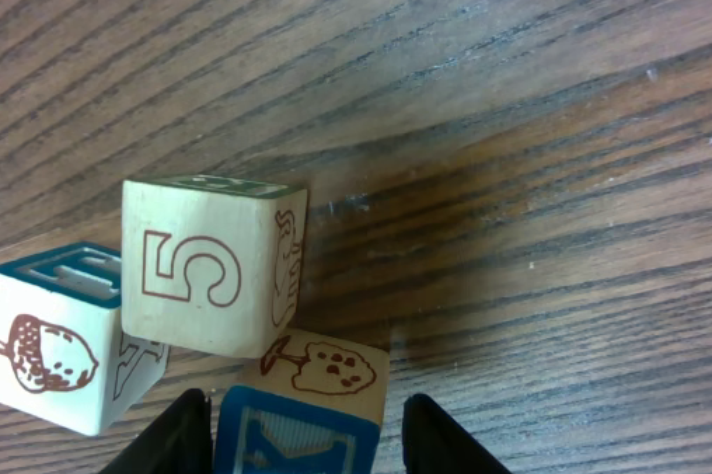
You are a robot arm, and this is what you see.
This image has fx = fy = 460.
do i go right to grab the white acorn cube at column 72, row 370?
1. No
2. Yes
1.
